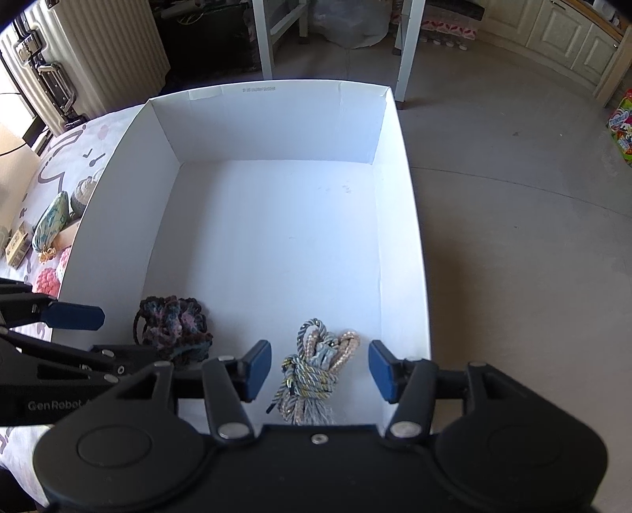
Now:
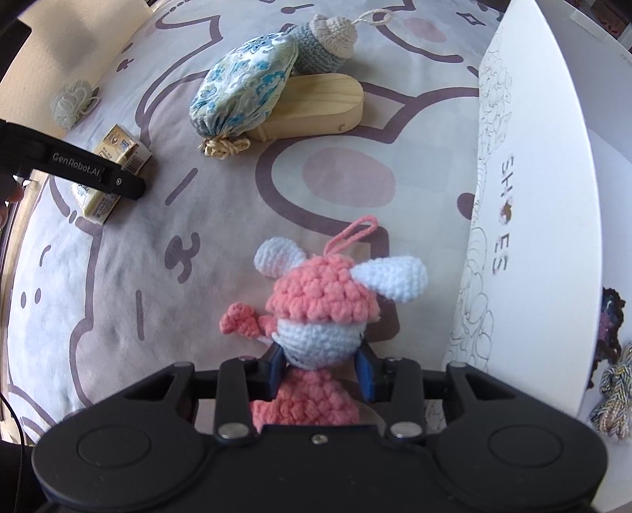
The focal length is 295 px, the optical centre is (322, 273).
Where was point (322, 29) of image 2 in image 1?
[77, 193]
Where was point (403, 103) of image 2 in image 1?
hidden
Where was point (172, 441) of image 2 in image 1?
on the gripper
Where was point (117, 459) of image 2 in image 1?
on the gripper
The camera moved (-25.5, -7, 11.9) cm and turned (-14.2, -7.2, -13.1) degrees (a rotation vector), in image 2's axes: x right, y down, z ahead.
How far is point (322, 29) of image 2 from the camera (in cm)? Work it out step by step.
Match in image 1: (77, 193)
Lens distortion: too large to triangulate
Depth ≈ 15.9 cm
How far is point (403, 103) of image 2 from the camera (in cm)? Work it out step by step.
Match in image 1: hidden, so can't triangulate
Depth ≈ 19.7 cm
